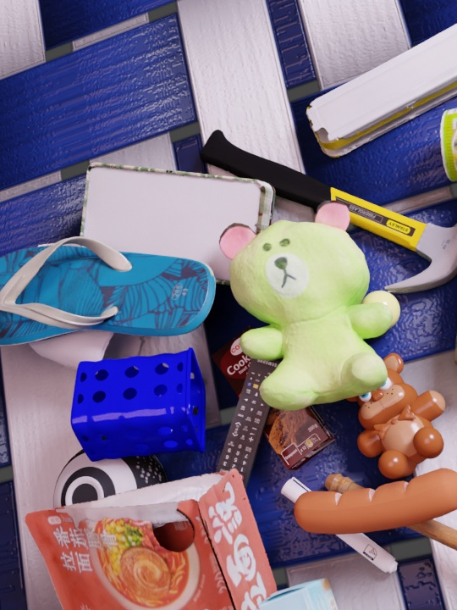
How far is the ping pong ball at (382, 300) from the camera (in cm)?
76.9
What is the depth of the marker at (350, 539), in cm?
74.7
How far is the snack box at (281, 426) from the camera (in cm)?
78.5
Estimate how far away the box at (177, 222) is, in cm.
82.7
